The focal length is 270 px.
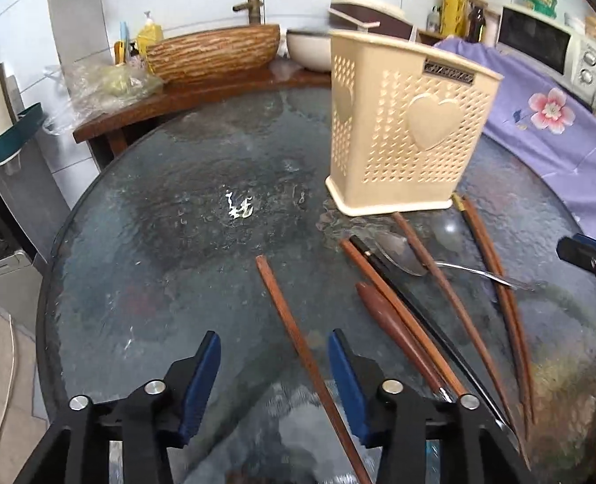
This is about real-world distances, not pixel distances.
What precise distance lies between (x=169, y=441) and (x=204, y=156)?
0.330 m

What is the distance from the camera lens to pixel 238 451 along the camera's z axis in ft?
0.388

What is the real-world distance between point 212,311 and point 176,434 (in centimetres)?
13.0

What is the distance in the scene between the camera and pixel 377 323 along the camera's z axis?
17.9cm

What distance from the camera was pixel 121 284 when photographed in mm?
192

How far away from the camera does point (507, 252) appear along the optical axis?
23.3 cm

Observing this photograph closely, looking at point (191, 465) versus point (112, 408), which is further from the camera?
point (191, 465)

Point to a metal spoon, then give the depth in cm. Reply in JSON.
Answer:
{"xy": [403, 253], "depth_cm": 22.3}

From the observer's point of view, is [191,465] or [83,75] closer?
[191,465]

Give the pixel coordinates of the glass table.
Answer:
(170, 251)

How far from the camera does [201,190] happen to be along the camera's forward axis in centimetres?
27.7

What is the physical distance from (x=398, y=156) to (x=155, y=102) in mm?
581

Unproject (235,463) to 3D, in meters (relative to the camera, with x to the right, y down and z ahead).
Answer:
(-0.033, 0.125, 0.113)

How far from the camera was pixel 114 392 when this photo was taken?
13.2 cm

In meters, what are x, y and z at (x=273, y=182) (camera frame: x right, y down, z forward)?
(-0.025, -0.064, 0.286)

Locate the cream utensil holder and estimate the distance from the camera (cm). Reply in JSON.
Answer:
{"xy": [405, 131], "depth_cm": 18.7}

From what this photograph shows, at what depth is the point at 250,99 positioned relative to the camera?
19.23 inches

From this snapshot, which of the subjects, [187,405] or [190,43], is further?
[190,43]

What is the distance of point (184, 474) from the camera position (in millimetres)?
103

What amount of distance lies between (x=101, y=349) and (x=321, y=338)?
0.163 metres
